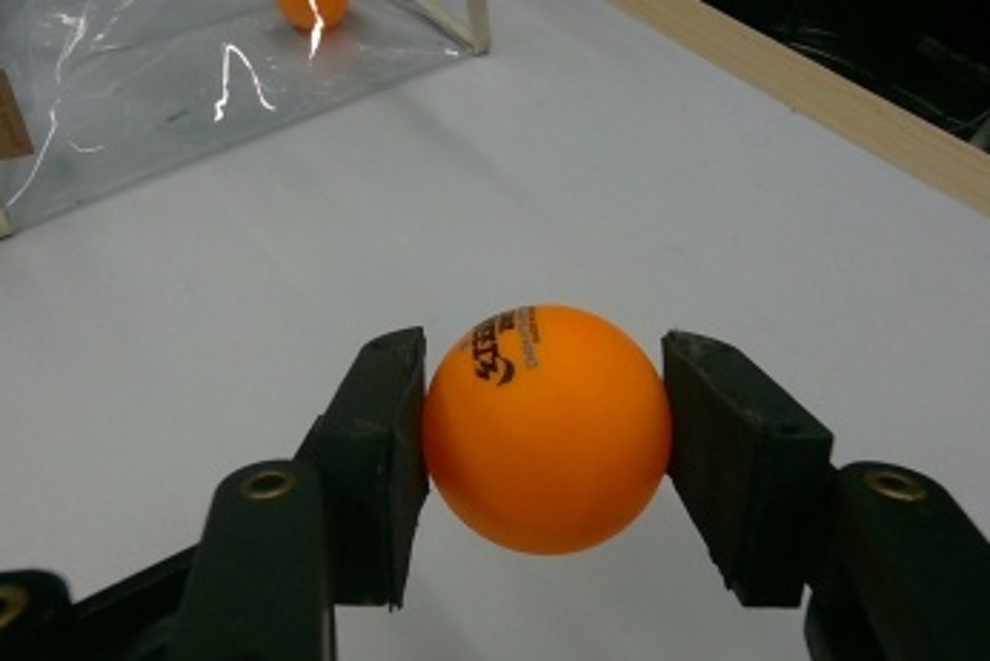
Is the bag at (58, 95) at a smaller or larger distance from the camera than the orange ball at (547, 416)? Say closer or farther.
Farther
If the bag at (58, 95) stays put, which way does the orange ball go to reach it, right or left?
Left
Answer down or up: on screen, which way is the bag at (58, 95) from the orange ball?
Up
Is the orange ball too wide for gripper fingers that max out at 10 millimeters? Return a boolean.
True
